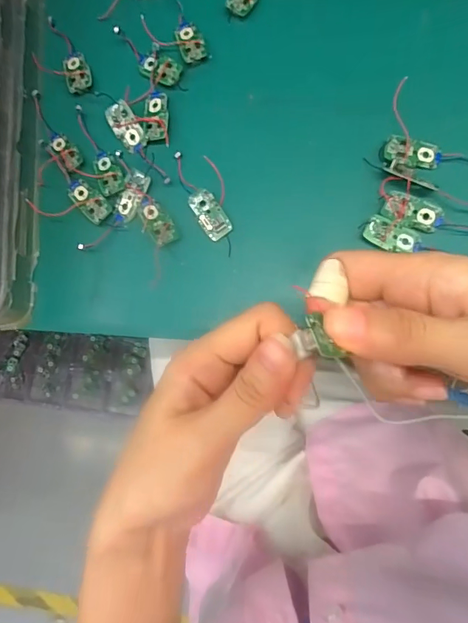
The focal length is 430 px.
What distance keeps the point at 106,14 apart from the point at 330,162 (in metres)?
0.212

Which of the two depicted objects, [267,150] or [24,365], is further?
[24,365]

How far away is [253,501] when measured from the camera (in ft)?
1.364

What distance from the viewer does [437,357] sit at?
0.508ft

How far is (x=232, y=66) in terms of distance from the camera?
321 mm

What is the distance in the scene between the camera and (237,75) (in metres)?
0.321

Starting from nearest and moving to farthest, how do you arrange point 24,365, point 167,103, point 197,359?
point 197,359
point 167,103
point 24,365

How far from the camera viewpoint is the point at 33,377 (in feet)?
3.288

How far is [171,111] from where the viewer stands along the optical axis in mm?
319

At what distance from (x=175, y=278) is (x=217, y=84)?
14.9 centimetres

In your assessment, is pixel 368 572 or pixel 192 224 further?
pixel 192 224

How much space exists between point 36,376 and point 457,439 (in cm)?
89.9

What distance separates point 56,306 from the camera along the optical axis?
0.323 metres

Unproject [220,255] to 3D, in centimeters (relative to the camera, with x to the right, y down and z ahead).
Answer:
(-0.9, -4.0, 30.8)

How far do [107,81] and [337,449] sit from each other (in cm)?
37.1

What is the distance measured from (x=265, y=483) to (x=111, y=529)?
25.1 centimetres

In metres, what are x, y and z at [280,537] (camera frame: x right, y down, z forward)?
(0.040, 0.196, 0.374)

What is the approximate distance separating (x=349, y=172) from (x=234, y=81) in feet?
0.364

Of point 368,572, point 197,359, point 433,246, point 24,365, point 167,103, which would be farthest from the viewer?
point 24,365

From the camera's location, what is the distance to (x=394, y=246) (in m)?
0.289

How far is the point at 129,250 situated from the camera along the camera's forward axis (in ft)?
1.028

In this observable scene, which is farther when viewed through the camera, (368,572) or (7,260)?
(7,260)

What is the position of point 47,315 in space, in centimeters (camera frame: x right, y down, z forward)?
(-14.1, 0.3, 32.5)
